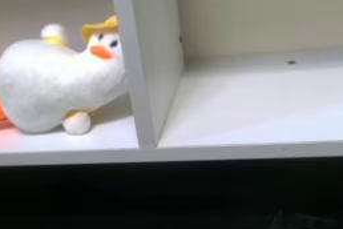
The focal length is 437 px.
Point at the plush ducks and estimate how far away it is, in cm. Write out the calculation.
Position in the image: (55, 80)
Edges: (27, 40), (40, 131)
Span in pixels = √((40 - 27)² + (131 - 40)²) = 92 px
Physical span ≈ 7.6 cm
Depth = focal length · physical span / span in pixels = 437 · 7.6 / 92 = 36.1 cm
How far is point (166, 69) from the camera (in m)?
0.388
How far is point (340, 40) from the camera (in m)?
0.458
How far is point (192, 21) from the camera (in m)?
0.471
